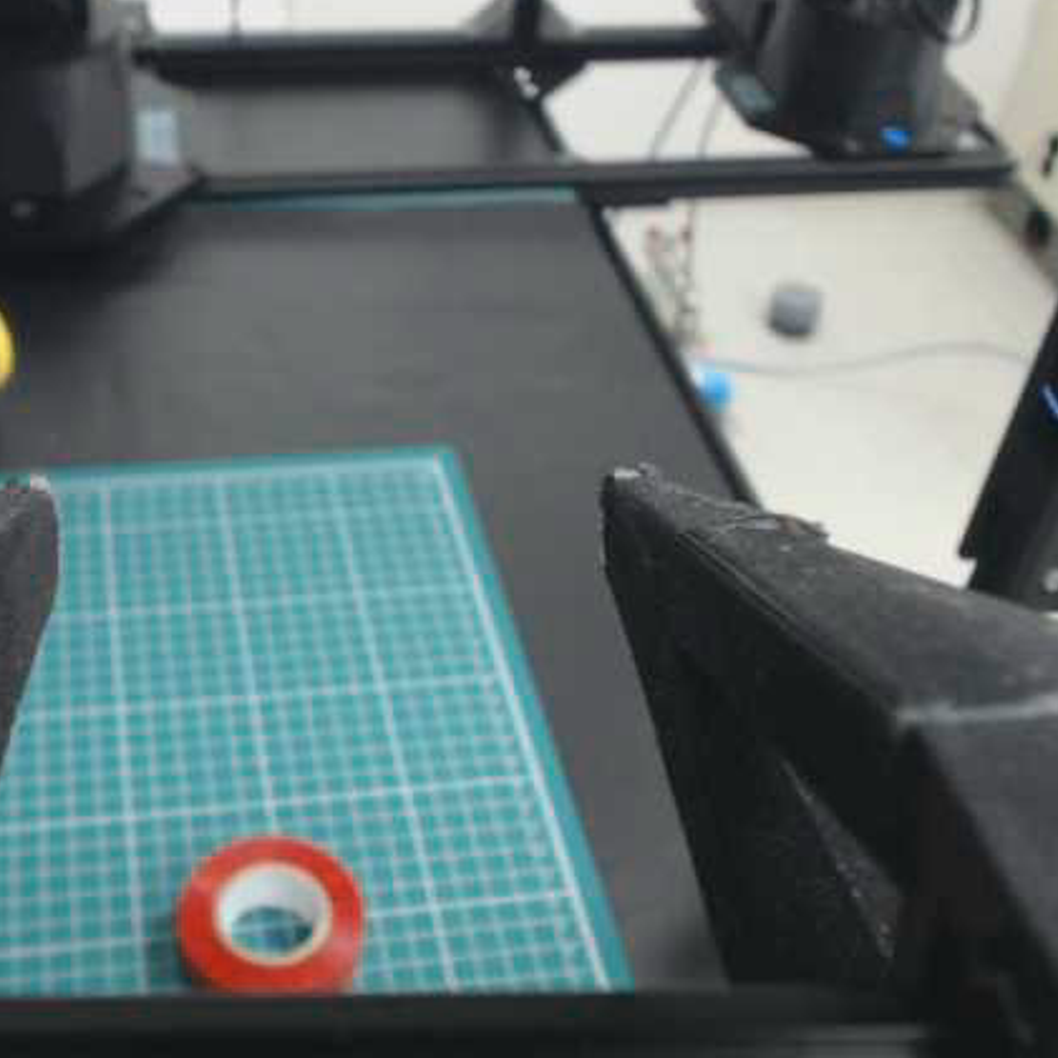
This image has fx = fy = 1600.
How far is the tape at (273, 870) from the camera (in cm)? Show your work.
Actual size ≈ 6.0 cm
Opposite edges: (177, 915), (364, 915)
Apparent size = 364 - 177 = 187 px
Depth = focal length * actual size / apparent size = 1600 * 6.0 / 187 = 51.3 cm
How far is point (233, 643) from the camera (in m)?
0.631
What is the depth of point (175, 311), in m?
0.805
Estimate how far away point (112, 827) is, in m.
0.559
